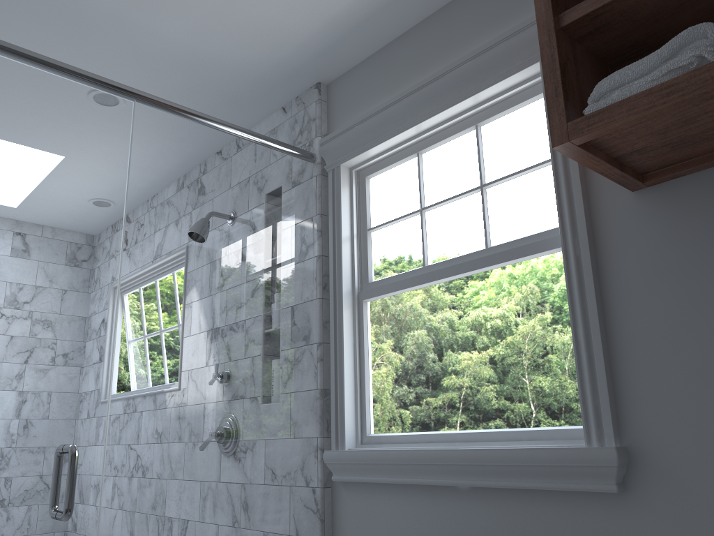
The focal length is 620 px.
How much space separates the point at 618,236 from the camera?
4.84ft

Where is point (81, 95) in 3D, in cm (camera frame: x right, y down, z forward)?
(-259, -162, 581)

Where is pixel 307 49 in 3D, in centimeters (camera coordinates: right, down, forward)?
(-18, -80, 227)

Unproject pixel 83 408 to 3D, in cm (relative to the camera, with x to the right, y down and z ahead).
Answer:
(-250, 128, 564)

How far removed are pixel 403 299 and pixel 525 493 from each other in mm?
13468

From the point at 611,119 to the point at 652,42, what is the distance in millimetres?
340

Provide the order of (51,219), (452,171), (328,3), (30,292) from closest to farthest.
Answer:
(328,3) → (452,171) → (30,292) → (51,219)

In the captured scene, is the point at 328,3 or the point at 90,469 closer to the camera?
the point at 328,3

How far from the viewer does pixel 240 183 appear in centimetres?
648

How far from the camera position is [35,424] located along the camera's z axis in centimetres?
535

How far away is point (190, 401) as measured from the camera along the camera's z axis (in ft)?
16.9

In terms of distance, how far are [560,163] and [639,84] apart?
469 millimetres

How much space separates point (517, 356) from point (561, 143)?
13.1m

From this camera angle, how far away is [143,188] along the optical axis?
6499 mm

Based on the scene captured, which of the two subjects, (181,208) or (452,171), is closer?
(452,171)

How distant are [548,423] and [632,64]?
42.0 feet

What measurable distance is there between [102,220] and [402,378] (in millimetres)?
9062

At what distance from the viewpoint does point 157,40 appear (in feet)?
7.22

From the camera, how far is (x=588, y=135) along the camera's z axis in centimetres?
119

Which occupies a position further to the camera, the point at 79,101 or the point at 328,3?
the point at 79,101

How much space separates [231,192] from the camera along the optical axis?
6.42m

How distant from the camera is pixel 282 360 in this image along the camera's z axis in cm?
537

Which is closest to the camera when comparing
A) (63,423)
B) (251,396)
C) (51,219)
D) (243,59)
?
(243,59)
